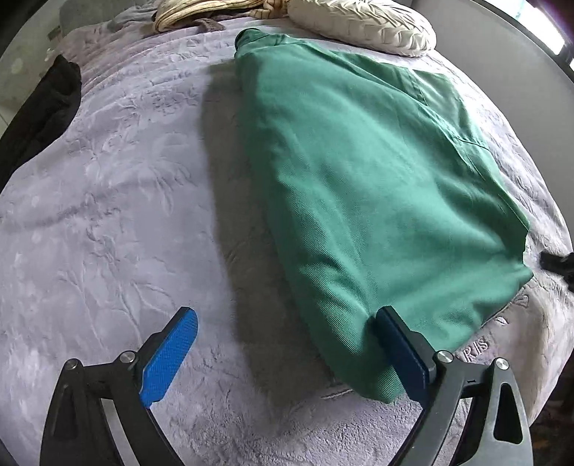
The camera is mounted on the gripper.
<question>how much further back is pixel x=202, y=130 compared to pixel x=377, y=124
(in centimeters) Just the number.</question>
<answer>4.4</answer>
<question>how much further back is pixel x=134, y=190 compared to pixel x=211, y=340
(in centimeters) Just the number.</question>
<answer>4.9</answer>
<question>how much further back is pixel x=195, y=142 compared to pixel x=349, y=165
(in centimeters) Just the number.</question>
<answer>6.2</answer>
